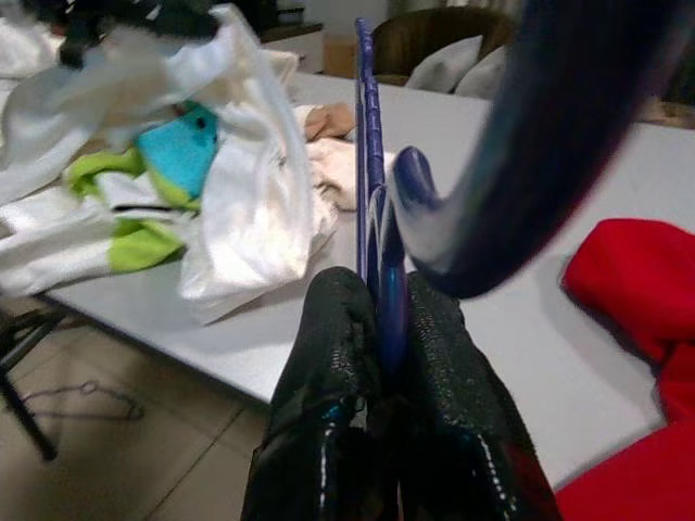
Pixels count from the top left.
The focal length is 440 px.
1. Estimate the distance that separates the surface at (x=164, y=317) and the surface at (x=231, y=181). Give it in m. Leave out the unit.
0.10
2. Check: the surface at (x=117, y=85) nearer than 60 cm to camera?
yes
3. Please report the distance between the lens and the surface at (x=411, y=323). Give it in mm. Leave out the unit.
70
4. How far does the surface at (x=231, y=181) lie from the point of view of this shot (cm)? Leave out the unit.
31
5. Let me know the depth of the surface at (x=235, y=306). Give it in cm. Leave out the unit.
29
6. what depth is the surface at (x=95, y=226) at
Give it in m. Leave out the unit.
0.32
